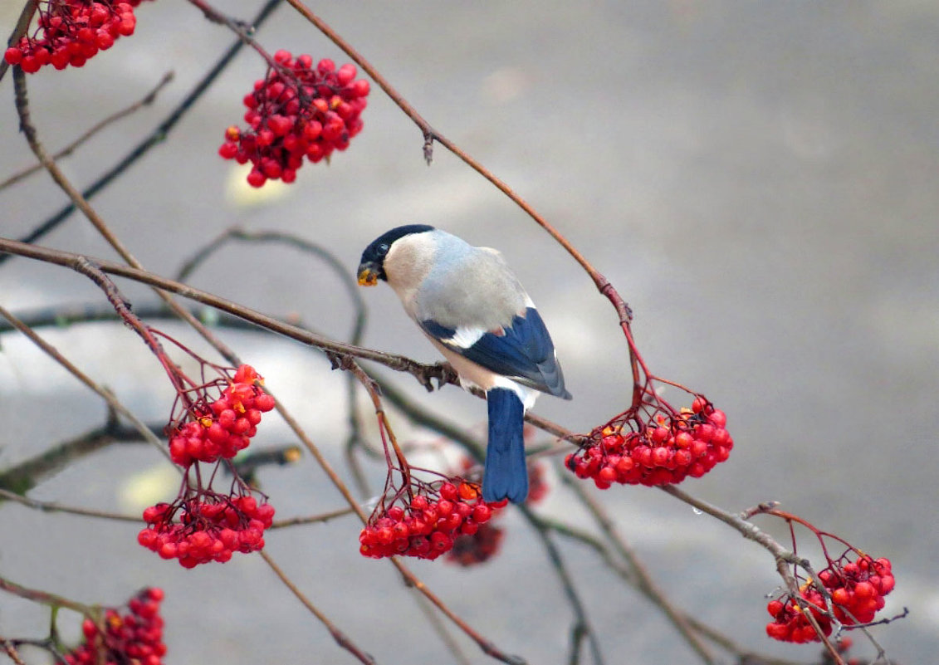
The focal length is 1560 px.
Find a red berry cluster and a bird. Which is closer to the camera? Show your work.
Red berry cluster: pixel (656, 449), depth ≈ 65.1 cm
Bird: pixel (474, 334), depth ≈ 79.6 cm
Depths: 65.1 < 79.6
Closer: red berry cluster
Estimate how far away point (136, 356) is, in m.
1.063
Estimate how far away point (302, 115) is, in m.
0.726
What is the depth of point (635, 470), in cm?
65.7
